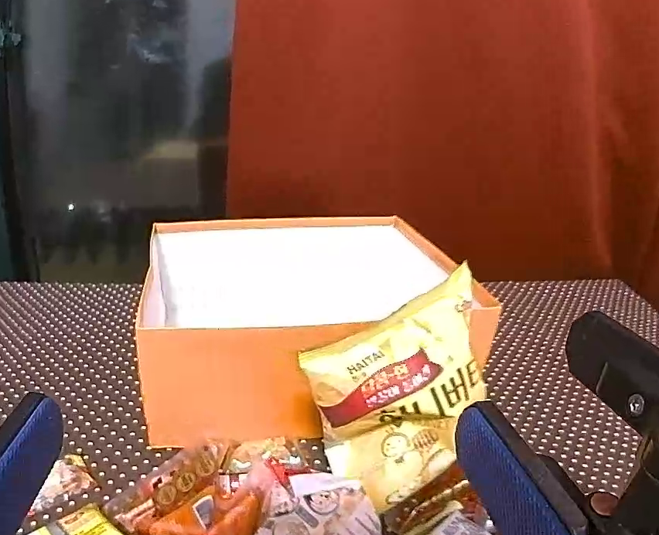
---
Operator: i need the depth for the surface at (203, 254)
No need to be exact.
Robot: about 52 cm
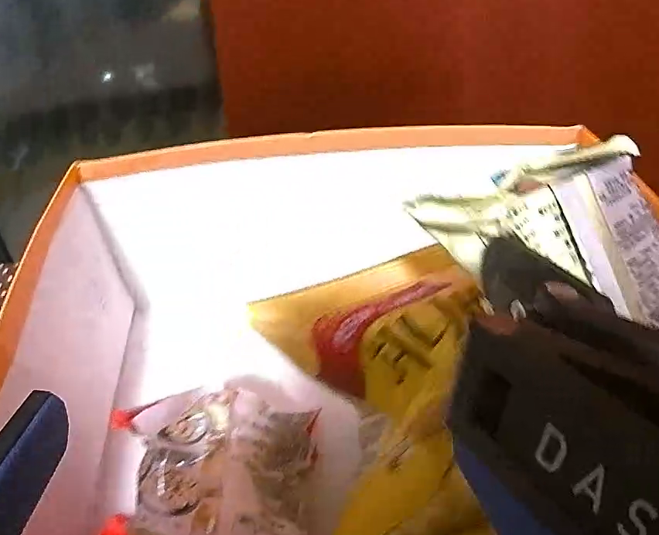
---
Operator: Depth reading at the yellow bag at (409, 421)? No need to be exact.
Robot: about 16 cm
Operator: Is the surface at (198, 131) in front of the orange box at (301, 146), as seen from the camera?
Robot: no
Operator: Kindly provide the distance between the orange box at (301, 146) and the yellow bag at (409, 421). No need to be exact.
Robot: about 15 cm
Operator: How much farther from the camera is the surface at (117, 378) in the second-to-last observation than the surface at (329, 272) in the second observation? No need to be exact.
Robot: 13 cm
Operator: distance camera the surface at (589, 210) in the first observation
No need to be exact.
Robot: about 74 cm
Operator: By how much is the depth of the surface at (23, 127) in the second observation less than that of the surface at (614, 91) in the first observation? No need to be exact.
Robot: 20 cm
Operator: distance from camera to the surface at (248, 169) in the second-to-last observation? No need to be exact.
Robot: about 64 cm
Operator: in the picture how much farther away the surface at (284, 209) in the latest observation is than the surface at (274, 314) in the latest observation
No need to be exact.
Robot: about 5 cm
